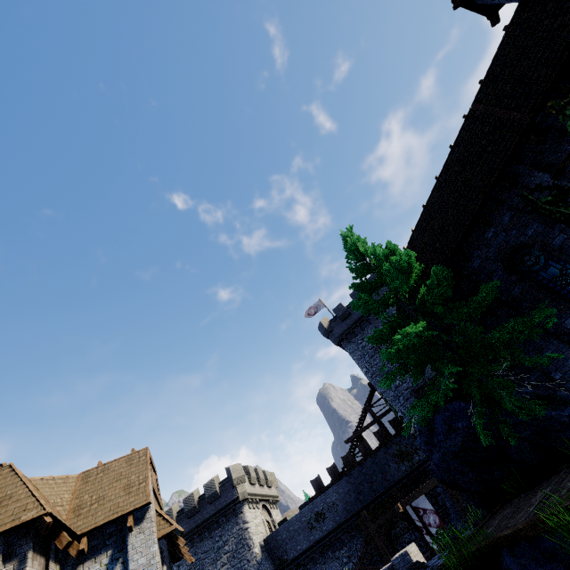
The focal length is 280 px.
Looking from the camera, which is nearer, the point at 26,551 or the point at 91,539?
the point at 26,551

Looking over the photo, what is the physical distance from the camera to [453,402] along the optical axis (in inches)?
327

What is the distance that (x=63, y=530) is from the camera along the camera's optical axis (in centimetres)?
991

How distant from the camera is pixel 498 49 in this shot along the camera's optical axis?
969 cm

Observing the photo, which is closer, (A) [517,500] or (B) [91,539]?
(A) [517,500]

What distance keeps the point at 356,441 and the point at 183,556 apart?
20815mm

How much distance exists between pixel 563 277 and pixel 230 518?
33.3 meters

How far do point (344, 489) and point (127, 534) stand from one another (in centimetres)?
2137

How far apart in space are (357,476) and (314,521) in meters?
5.65

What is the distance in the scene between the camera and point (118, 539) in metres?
11.0

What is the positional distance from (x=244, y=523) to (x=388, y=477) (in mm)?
14504

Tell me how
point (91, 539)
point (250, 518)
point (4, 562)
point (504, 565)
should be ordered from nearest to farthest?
point (504, 565)
point (4, 562)
point (91, 539)
point (250, 518)

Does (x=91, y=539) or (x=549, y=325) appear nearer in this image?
(x=549, y=325)

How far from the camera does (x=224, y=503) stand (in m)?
28.5

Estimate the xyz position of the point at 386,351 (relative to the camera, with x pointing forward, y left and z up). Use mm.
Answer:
(8078, -2890, -1881)

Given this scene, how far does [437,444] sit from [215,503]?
29288 mm

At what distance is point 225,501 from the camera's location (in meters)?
28.6

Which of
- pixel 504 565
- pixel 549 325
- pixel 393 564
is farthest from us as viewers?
pixel 393 564

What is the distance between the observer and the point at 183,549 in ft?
41.7

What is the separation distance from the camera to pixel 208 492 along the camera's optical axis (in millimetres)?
29094

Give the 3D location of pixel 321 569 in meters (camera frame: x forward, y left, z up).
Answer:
(24.77, -3.21, -24.73)

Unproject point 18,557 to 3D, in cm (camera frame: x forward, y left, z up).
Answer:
(829, 776, -791)

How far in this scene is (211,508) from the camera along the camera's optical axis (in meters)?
28.7
